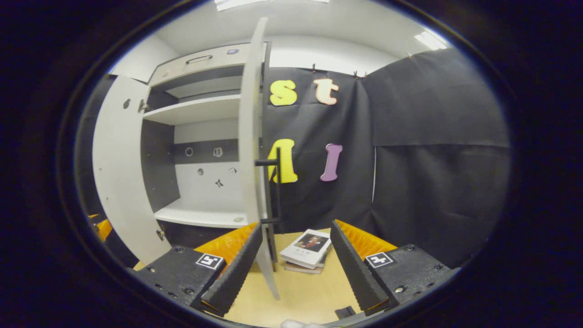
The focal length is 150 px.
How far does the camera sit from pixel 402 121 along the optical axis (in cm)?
66.2

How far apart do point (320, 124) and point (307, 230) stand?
2.473ft

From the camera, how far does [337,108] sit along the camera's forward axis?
0.911 metres

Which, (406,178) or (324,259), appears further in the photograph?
(406,178)

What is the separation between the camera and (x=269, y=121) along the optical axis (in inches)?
36.13

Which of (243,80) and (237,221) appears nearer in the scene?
(243,80)

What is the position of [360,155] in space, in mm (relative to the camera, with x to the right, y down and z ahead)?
(485, -96, 946)

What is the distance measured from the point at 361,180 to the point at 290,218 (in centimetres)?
60.6

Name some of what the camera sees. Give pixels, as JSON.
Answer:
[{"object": "wooden table", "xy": [305, 295]}]

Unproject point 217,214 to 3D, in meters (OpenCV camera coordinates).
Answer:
(-0.292, 0.207, 0.489)

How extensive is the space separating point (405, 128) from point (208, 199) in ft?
3.926

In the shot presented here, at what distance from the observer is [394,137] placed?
75.4 cm

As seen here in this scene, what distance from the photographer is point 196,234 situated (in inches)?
22.58

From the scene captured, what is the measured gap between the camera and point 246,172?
152 mm

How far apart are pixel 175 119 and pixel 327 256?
1.016 meters

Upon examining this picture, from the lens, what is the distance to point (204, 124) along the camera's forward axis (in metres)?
0.575

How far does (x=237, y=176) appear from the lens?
2.136 feet

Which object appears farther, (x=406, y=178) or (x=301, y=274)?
(x=406, y=178)
